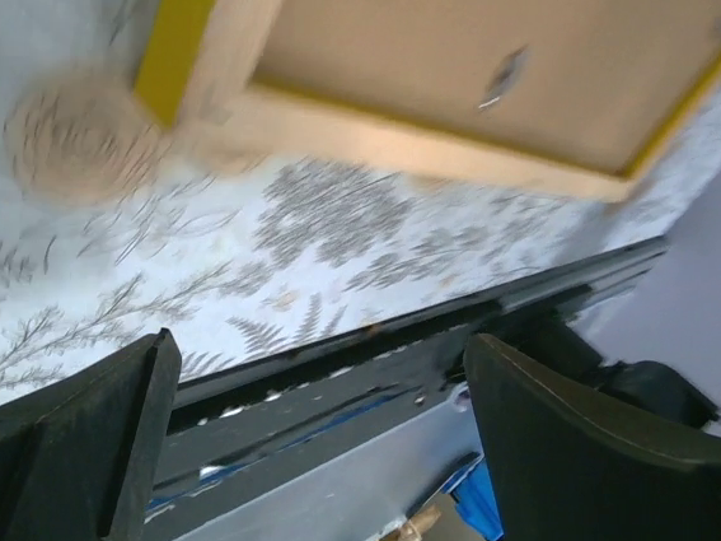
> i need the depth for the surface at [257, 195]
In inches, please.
about 7.0 in
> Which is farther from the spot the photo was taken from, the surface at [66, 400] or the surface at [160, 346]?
the surface at [160, 346]
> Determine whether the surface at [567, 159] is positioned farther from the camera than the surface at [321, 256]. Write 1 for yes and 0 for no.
1
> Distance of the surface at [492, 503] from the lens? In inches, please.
about 38.1 in
